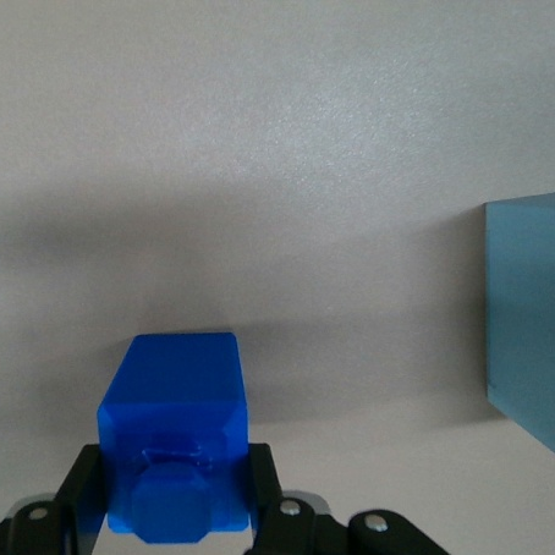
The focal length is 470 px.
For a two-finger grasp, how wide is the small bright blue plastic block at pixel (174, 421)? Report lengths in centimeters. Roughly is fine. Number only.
4
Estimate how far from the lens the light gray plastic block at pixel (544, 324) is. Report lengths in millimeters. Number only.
160
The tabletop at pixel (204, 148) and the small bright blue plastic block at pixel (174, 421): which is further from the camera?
tabletop
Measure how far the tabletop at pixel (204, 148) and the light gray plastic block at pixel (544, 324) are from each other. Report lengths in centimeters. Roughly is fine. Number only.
14
